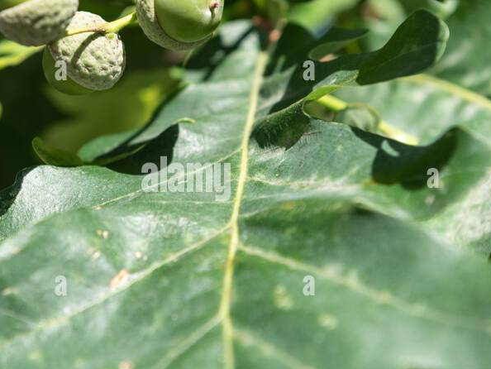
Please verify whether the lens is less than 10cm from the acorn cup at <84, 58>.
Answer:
no
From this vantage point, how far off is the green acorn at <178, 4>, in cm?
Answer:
25.8cm
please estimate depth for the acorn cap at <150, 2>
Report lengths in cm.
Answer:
26.2cm
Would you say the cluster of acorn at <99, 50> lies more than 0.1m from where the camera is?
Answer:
yes
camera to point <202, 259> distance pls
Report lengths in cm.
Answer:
25.3cm
